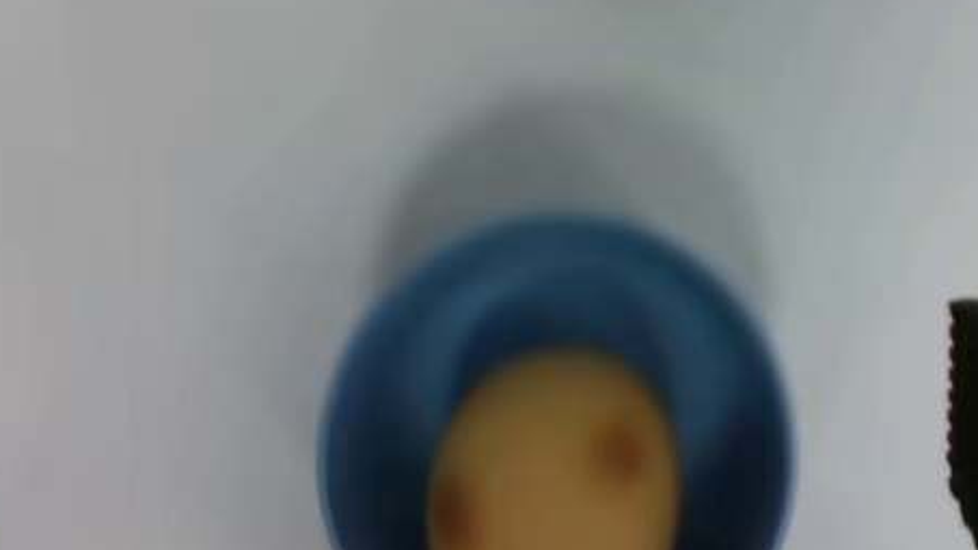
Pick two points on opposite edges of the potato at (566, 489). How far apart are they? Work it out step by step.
Physical size: about 6.3 cm
Edges: (428, 489), (678, 489)
Apparent size = 678 - 428 = 250 px
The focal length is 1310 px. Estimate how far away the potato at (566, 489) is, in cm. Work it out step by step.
Distance = focal length * physical size / apparent size = 1310 * 6.3 / 250 = 33.0 cm
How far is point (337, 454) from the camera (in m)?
0.351
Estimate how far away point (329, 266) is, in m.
0.396
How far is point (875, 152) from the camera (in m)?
0.375
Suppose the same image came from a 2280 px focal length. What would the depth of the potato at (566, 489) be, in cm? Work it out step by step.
Distance = focal length * physical size / apparent size = 2280 * 6.3 / 250 = 57.5 cm
